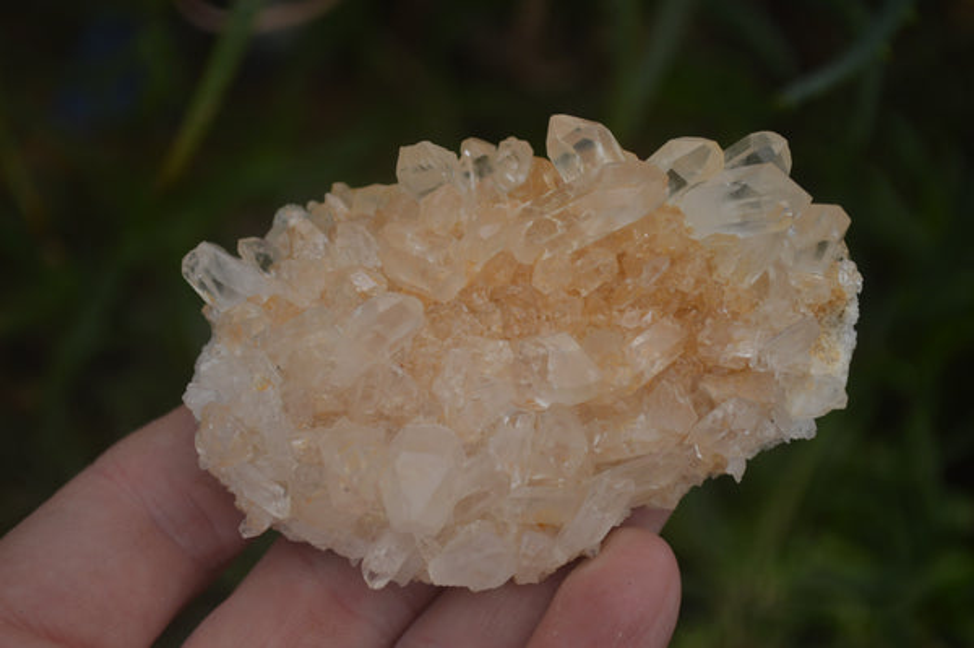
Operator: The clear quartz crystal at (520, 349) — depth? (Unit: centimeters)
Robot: 19.3
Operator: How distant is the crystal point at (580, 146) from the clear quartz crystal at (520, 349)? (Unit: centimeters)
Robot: 2.8
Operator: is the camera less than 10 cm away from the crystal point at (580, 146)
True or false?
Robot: False
